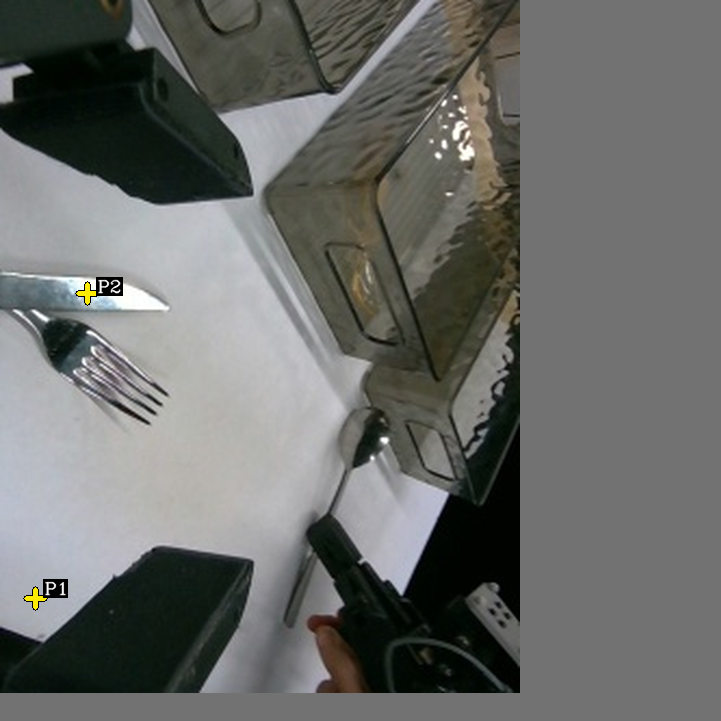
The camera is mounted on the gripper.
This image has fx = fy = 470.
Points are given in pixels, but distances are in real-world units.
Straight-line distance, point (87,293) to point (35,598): 14.5 cm.
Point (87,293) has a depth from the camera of 20.8 cm.
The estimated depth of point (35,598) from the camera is 21.9 cm.
